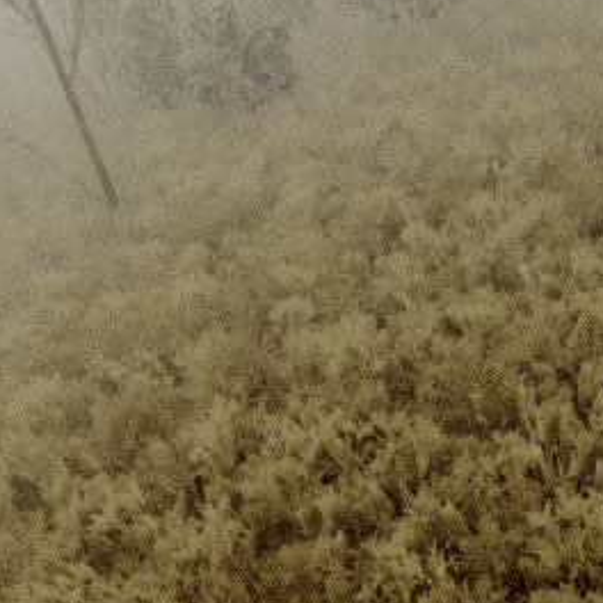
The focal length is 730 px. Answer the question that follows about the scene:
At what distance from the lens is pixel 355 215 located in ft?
29.0

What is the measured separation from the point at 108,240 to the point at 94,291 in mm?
1754

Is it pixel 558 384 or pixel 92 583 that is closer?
pixel 92 583

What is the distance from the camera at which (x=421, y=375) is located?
6.39m

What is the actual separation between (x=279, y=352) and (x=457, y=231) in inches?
99.1

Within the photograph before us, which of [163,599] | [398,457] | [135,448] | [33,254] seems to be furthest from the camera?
[33,254]

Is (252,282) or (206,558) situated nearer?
(206,558)

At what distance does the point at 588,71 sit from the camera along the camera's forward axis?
11.5 meters

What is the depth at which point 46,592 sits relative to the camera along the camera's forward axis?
458 cm

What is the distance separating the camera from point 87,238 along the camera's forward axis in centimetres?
1167

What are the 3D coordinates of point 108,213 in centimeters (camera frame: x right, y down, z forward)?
(-281, -118, 1151)

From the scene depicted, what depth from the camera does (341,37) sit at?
60.1 ft

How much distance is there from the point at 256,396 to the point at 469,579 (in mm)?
3208

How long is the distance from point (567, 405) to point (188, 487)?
305 cm

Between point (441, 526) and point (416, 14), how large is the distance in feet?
53.1

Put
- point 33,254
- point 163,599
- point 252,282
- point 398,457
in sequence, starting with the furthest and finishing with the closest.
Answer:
1. point 33,254
2. point 252,282
3. point 398,457
4. point 163,599

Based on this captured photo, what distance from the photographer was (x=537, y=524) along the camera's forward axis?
4.03 m

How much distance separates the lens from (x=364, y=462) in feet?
18.8

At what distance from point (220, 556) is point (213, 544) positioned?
14 centimetres

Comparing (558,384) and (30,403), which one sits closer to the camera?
(558,384)

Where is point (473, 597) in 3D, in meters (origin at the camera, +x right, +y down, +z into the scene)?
(1.01, 1.74, 3.99)

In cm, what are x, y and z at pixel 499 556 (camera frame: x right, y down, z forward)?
(122, 158, 424)

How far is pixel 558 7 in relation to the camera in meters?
14.7
